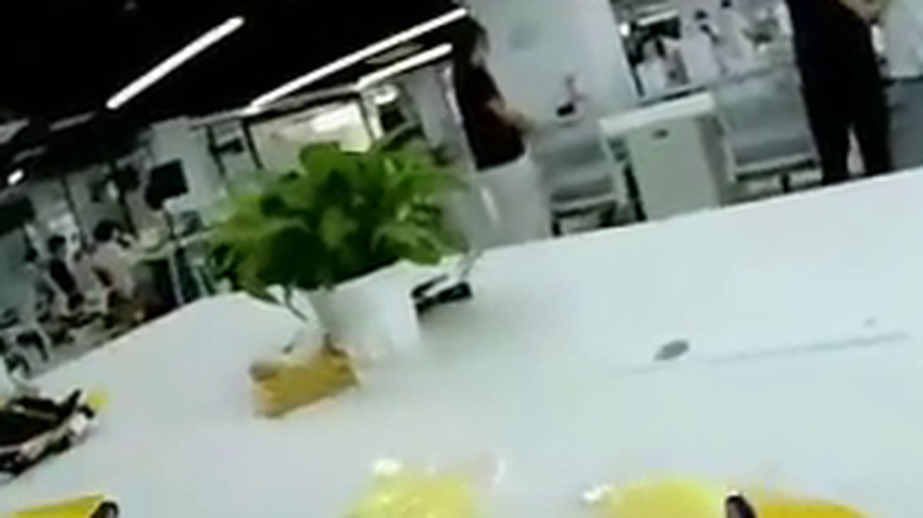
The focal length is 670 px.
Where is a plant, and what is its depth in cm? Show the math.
Position in the image: (349, 213)
Opposite edges: (217, 241), (451, 185)
Size in pixels = √((451 - 217)² + (241 - 185)²) = 241 px
True size ≈ 34.9 cm
Depth = focal length · true size / size in pixels = 670 · 34.9 / 241 = 97.0 cm
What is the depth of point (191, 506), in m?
0.635
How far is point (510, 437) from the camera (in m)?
0.604
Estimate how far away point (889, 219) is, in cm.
76.8
